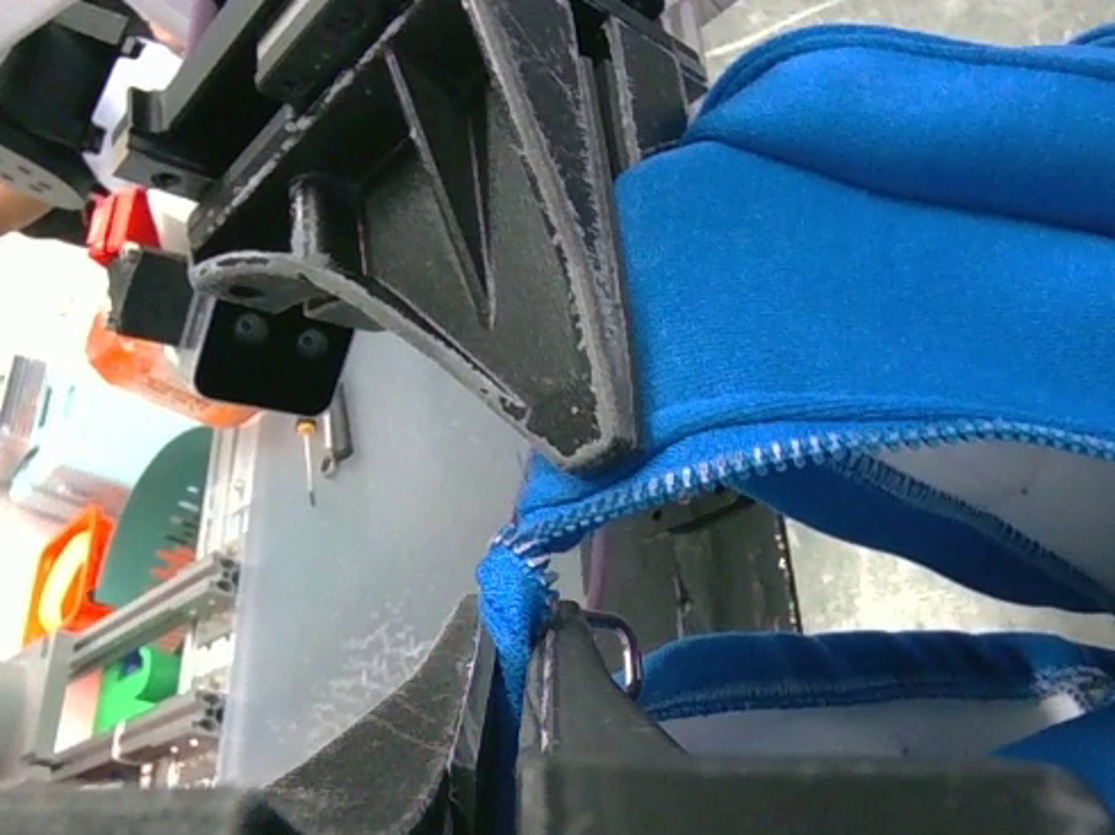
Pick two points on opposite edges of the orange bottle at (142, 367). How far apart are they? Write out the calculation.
Physical span ≈ 14.8 cm
Edge pixels: (89, 337), (240, 424)
Span in pixels = sqrt((240 - 89)^2 + (424 - 337)^2) = 174 px
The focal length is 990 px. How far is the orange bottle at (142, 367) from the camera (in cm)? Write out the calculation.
Distance = focal length * physical span / span in pixels = 990 * 14.8 / 174 = 84.2 cm
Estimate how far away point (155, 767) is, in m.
0.831
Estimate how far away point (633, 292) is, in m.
0.146
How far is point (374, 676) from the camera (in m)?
0.666
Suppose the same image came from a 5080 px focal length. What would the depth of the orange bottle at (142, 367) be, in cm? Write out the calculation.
Distance = focal length * physical span / span in pixels = 5080 * 14.8 / 174 = 432.1 cm
